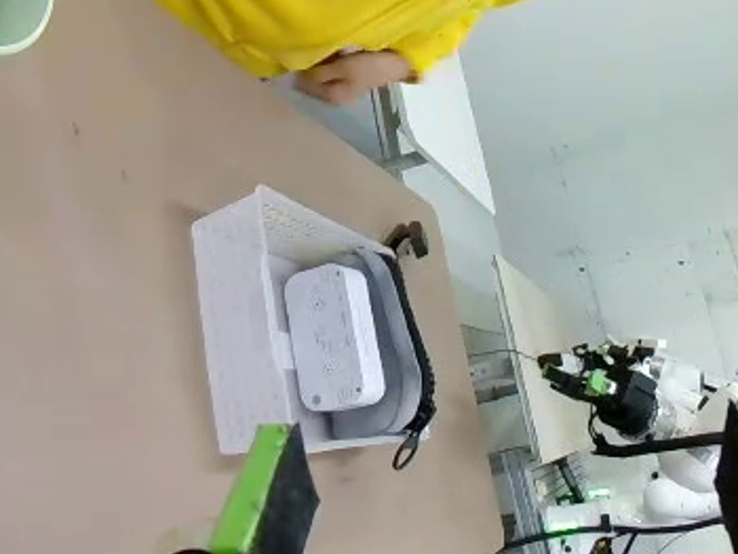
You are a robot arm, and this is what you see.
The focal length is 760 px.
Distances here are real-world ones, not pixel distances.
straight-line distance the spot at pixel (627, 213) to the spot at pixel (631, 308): 1.6 feet
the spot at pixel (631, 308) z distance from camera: 11.8 feet
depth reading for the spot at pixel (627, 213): 12.2 feet
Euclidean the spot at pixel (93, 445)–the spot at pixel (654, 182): 12.0 feet
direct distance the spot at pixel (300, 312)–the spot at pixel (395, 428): 0.5 feet
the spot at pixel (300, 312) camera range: 2.4 feet
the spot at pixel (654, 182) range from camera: 12.1 feet
